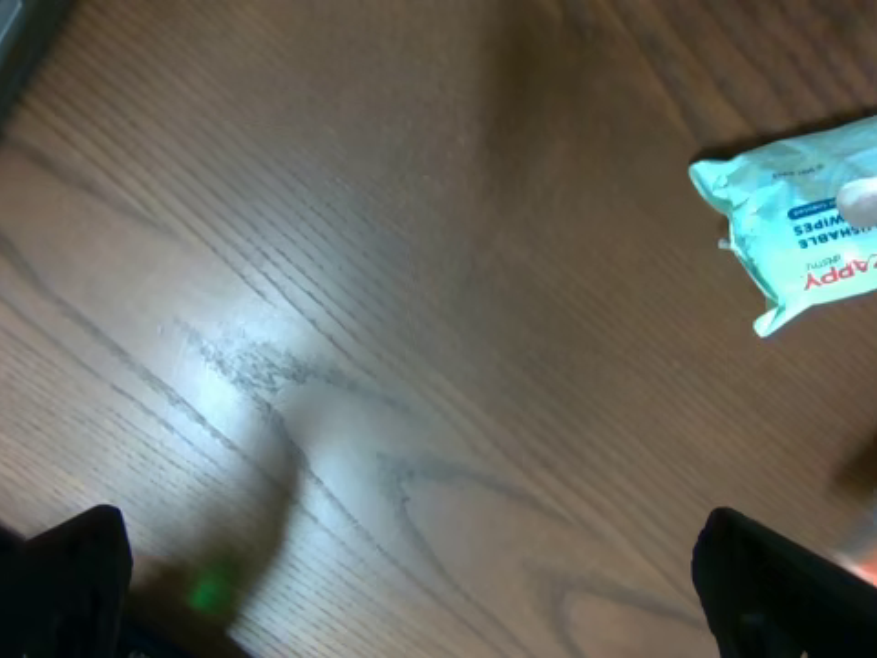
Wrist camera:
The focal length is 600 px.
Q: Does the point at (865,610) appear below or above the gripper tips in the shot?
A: below
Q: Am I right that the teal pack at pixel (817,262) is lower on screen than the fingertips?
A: no
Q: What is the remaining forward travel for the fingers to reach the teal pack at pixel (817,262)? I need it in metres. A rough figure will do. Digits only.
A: 0.16
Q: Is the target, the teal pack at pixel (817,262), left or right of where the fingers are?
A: right
